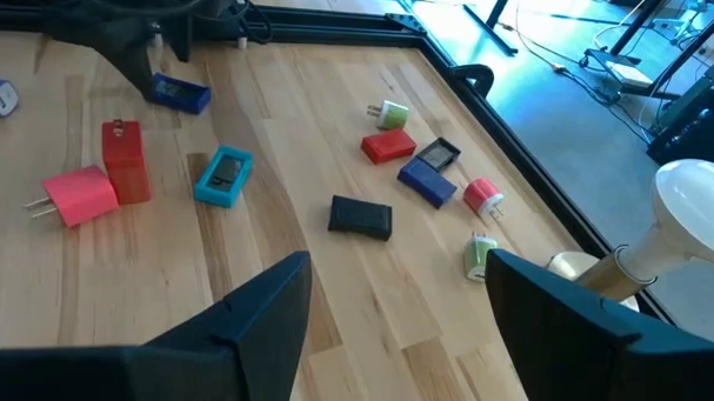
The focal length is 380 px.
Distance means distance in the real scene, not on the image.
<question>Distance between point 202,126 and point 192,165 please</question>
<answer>~6.0 cm</answer>
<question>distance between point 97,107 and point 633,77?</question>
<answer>~370.2 cm</answer>
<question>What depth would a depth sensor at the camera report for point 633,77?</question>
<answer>~296.8 cm</answer>
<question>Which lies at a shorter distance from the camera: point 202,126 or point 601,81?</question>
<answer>Point 202,126</answer>
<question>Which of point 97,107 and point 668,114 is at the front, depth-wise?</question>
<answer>Point 97,107</answer>
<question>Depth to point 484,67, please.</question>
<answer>~60.7 cm</answer>
